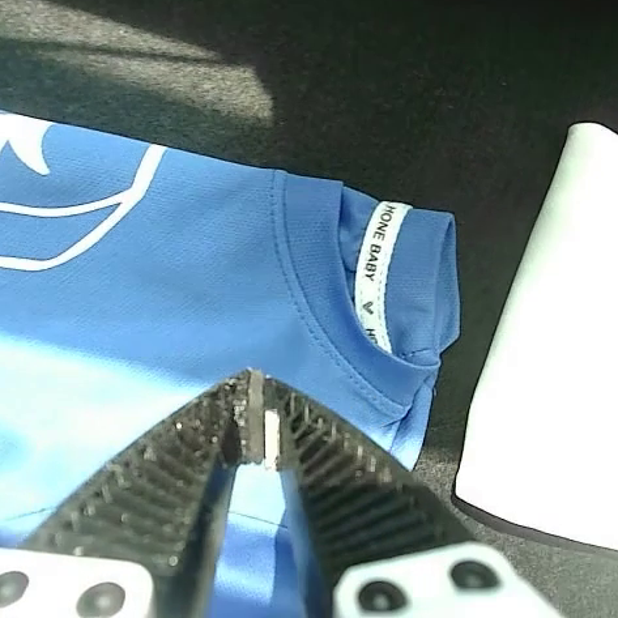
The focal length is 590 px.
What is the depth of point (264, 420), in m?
0.126
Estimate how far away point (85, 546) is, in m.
0.082
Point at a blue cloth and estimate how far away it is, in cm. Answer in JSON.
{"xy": [71, 278], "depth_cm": 21.5}
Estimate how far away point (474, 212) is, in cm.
23.0
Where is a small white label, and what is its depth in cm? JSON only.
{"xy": [387, 218], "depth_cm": 21.1}
